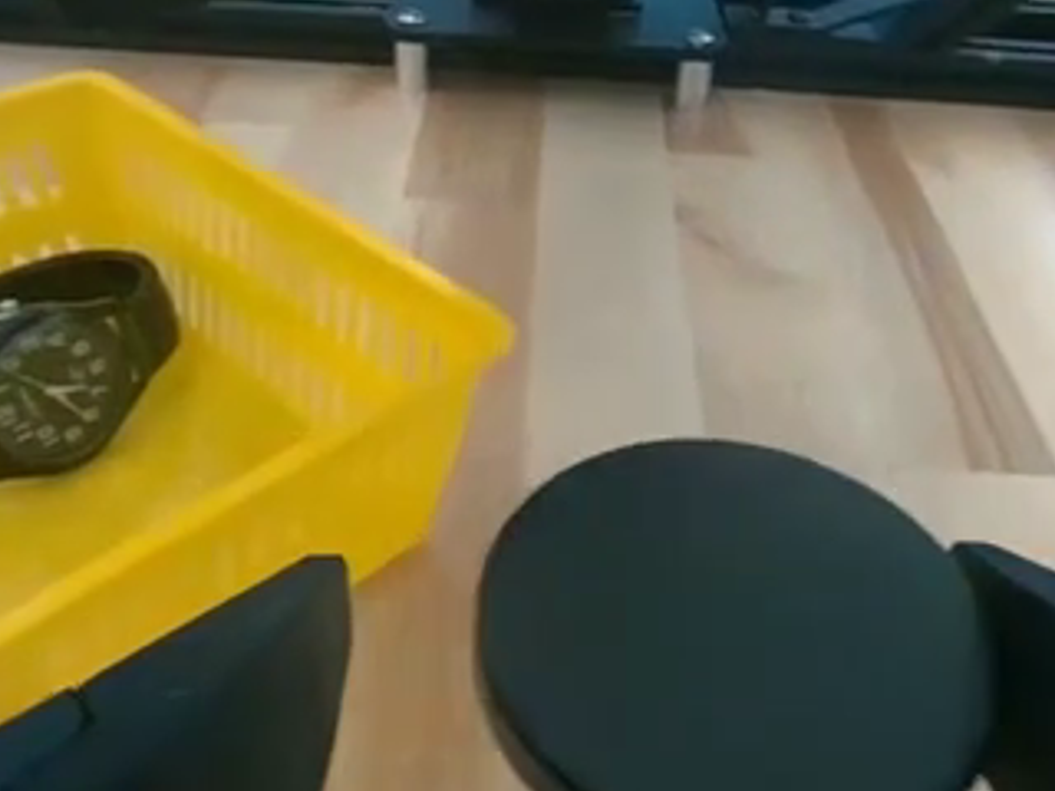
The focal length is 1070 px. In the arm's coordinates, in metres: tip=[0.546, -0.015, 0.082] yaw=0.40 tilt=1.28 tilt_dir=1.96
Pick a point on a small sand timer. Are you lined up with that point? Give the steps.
Small sand timer: at (726, 667)
Spot straight below the gripper: (659, 591)
Gap right in the picture ≈ 0.003 m
Gap up in the picture ≈ -0.019 m
Picture right, in the arm's axes = (cos(yaw), sin(yaw)) = (cos(0.40), sin(0.40)) = (0.921, 0.389)
Picture up, in the arm's axes = (-sin(yaw), cos(yaw)) = (-0.389, 0.921)
Move = gap right × picture right + gap up × picture up = 0.003 × (0.921, 0.389) + (-0.019) × (-0.389, 0.921) = (0.010, -0.016) m
New position = tip + move = (0.546, -0.015) + (0.010, -0.016) = (0.556, -0.031) m
Length of the move = √(0.010² + (-0.016)²) = 0.019 m
Lined up (within 0.02 m)? 0.019 < 0.02, so yes
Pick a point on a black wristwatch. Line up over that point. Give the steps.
Black wristwatch: at (31, 364)
Spot straight below the gripper: (659, 591)
Gap right in the picture ≈ -0.119 m
Gap up in the picture ≈ 0.107 m
Picture right, in the arm's axes = (cos(yaw), sin(yaw)) = (cos(0.40), sin(0.40)) = (0.921, 0.389)
Picture up, in the arm's axes = (-sin(yaw), cos(yaw)) = (-0.389, 0.921)
Move = gap right × picture right + gap up × picture up = -0.119 × (0.921, 0.389) + 0.107 × (-0.389, 0.921) = (-0.151, 0.052) m
New position = tip + move = (0.546, -0.015) + (-0.151, 0.052) = (0.395, 0.037) m
Length of the move = √((-0.151)² + 0.052²) = 0.160 m
Lined up to begin with (within 0.02 m)? 0.160 ≥ 0.02, so no
